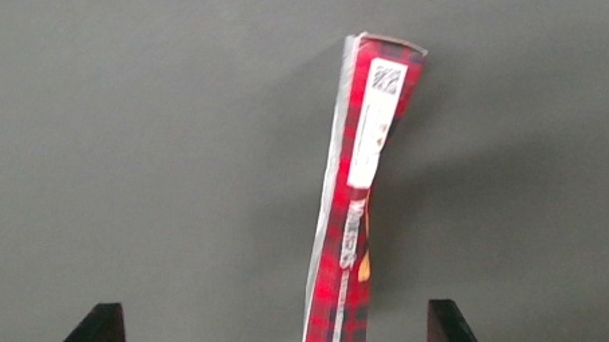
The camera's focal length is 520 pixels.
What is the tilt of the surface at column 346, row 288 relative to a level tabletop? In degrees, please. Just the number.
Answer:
7
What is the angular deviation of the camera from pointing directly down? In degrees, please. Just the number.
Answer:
15
